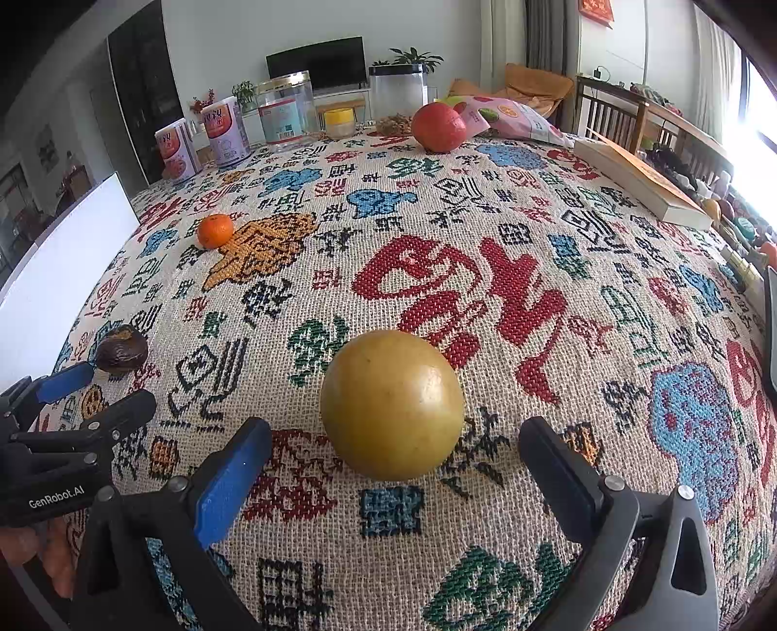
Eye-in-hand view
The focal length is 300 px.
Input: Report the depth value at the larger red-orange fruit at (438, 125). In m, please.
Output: 0.271 m
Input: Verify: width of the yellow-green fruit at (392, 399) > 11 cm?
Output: No
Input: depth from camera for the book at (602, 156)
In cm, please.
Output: 27.9 cm
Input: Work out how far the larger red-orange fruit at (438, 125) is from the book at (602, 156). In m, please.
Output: 0.238 m
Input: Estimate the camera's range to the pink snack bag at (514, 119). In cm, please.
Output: 32.3 cm
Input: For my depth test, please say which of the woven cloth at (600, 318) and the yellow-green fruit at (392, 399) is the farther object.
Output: The woven cloth
